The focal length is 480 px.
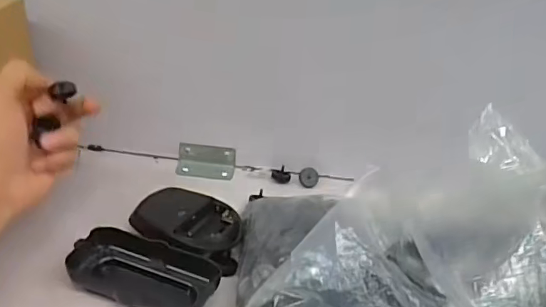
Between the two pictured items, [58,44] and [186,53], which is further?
[186,53]

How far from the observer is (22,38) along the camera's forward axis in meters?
0.42

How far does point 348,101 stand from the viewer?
26.52 inches

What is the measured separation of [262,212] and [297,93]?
1.088 ft

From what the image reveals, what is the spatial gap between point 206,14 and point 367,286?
50.0cm

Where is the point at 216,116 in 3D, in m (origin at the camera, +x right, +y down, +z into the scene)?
(-0.080, -0.053, 0.683)

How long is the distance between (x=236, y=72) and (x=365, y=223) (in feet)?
1.30

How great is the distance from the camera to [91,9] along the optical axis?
61.2cm

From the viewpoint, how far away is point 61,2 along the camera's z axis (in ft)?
1.92

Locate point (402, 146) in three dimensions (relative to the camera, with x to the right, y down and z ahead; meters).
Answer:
(0.169, -0.009, 0.632)

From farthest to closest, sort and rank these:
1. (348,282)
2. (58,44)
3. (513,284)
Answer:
1. (58,44)
2. (348,282)
3. (513,284)

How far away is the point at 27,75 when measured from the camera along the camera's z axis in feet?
1.16

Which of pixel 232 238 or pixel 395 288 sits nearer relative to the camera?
pixel 395 288

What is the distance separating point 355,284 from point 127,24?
482 mm

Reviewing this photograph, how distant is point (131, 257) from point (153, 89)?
0.32 m

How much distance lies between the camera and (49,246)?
39.7 cm

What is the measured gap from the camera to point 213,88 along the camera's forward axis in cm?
68.7

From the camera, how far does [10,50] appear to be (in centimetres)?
40.0

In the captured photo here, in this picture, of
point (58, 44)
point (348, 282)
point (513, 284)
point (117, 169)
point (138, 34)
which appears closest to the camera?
point (513, 284)

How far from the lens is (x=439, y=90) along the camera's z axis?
61.9 cm

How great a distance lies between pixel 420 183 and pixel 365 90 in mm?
149

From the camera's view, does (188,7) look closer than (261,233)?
No

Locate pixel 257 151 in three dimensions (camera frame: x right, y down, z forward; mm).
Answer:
(-22, -3, 679)
